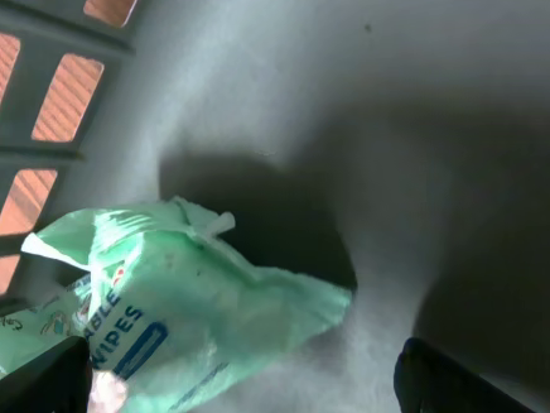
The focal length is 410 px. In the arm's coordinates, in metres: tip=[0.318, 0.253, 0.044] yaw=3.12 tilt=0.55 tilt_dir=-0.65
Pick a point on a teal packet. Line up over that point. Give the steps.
Teal packet: pixel (199, 316)
Spot straight below the gripper: (237, 361)
Offset right in the image ≈ -0.007 m
Offset up in the image ≈ 0.011 m
Image right, in the arm's axes = (cos(yaw), sin(yaw)) = (cos(3.12), sin(3.12)) = (-1.000, 0.022)
Image up, in the arm's axes = (-sin(yaw), cos(yaw)) = (-0.022, -1.000)
Move = offset right · image right + offset up · image up = -0.007 · (-1.000, 0.022) + 0.011 · (-0.022, -1.000) = (0.007, -0.011) m
New position = tip + move = (0.318, 0.253) + (0.007, -0.011) = (0.325, 0.242) m
Length of the move = √(0.007² + (-0.011)²) = 0.013 m
Lined up before the move (within 0.02 m)? 0.013 < 0.02, so yes
